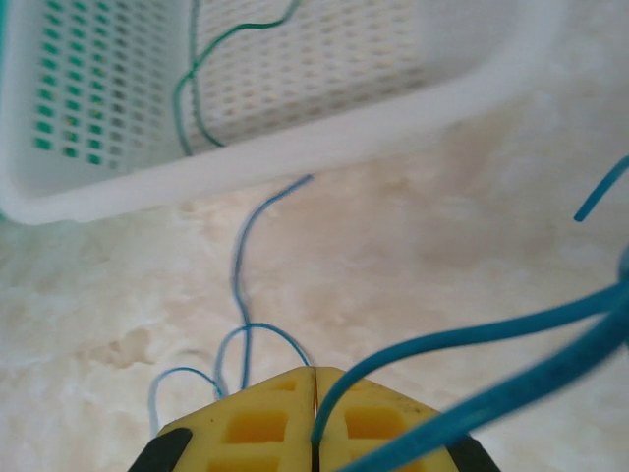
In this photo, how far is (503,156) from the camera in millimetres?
208

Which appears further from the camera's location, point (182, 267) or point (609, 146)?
point (182, 267)

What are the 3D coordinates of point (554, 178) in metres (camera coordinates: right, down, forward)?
(0.123, -0.032, 0.197)

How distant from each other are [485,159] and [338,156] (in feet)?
0.397

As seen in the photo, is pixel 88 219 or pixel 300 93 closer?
pixel 88 219

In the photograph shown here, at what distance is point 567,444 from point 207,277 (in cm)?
22.0

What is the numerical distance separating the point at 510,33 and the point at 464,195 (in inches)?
4.10

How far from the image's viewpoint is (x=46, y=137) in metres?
0.217

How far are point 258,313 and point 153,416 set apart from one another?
4.14 inches

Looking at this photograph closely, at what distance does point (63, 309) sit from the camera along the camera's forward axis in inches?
12.28

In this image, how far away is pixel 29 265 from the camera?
13.31 inches

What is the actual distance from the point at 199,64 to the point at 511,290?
0.268 meters

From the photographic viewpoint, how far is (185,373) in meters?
0.257

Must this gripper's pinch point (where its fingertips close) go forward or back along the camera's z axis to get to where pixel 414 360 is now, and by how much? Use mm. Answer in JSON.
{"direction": "forward", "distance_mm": 112}

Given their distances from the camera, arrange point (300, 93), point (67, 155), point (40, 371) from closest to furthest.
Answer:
point (67, 155)
point (300, 93)
point (40, 371)

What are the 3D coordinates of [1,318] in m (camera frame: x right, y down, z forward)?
(-0.278, 0.069, 0.339)

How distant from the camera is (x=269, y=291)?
0.804 feet

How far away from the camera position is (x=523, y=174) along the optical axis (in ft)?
0.664

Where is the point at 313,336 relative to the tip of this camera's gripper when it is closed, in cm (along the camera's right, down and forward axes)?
(-0.2, 2.2, 13.6)

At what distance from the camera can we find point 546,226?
0.194m

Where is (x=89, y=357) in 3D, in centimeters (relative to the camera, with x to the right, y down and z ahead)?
(-17.1, 8.9, 29.1)

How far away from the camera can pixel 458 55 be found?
0.216m

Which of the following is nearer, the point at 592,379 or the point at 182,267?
the point at 592,379

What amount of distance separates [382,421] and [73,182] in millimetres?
222

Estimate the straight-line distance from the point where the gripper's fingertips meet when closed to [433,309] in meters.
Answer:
0.130

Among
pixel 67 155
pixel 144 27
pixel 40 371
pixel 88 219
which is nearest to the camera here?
pixel 88 219

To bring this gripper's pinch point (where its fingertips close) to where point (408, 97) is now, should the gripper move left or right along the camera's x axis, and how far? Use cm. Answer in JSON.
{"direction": "right", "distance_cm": 2.9}
